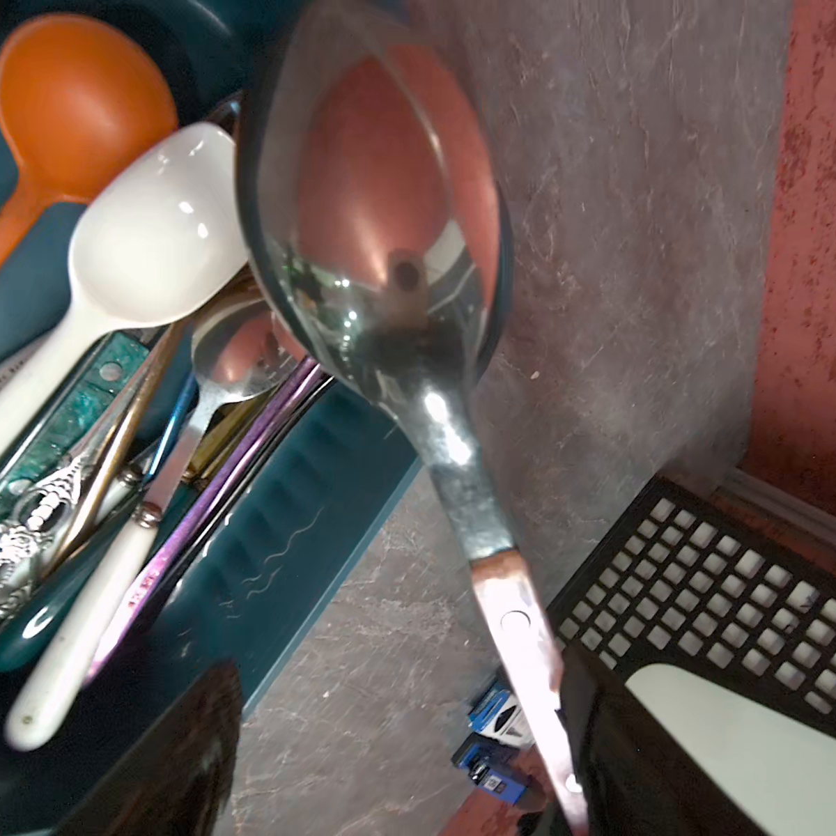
1. Am I supposed to move up or down in my camera frame to point at the orange spoon at (81, 99)? Answer in JSON.
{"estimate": "up"}
2. Which side would I find the orange spoon at (81, 99) on relative to my fingers, left or right? Answer in JSON.
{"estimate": "left"}
3. What advance is still needed to bring the fingertips level with the orange spoon at (81, 99)? Use centimeters. A rough figure will do. Answer in JSON.
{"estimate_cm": 8}
